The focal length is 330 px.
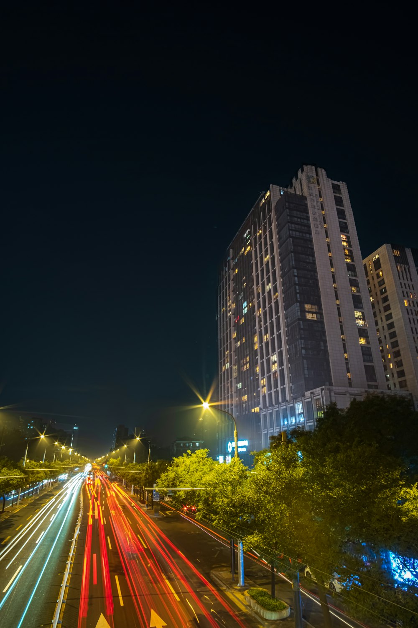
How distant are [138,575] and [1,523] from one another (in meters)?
35.5

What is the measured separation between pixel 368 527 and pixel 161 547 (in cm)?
2941

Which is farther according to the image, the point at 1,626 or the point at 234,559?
the point at 234,559

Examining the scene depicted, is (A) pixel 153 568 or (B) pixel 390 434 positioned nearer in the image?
(A) pixel 153 568

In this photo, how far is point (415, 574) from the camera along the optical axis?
549 inches

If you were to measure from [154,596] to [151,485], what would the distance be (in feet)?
144

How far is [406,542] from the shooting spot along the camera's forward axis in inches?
554

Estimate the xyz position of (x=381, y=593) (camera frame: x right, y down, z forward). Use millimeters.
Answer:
(7231, 11747, 13820)

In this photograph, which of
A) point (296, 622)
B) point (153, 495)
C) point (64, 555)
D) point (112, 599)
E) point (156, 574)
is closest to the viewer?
point (296, 622)

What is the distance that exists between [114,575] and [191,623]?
10.7 metres

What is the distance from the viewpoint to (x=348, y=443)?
22672 mm

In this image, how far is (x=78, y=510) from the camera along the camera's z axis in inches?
2447

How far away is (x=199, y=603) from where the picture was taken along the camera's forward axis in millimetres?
22594

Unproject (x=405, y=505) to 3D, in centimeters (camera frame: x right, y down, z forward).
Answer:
(895, 868, 1496)

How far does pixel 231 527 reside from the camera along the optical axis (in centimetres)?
2333

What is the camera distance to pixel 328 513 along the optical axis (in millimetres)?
16031

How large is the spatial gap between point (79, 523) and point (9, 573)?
2357cm

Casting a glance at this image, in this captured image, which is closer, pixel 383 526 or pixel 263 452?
pixel 383 526

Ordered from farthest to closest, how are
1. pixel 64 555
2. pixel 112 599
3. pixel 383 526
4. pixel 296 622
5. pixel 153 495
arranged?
1. pixel 153 495
2. pixel 64 555
3. pixel 112 599
4. pixel 296 622
5. pixel 383 526

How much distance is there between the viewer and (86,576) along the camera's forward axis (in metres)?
27.0

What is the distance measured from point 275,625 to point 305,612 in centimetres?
336

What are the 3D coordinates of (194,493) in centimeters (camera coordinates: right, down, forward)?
(-160, 1986, 3638)

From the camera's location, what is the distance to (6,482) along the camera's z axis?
51531 millimetres
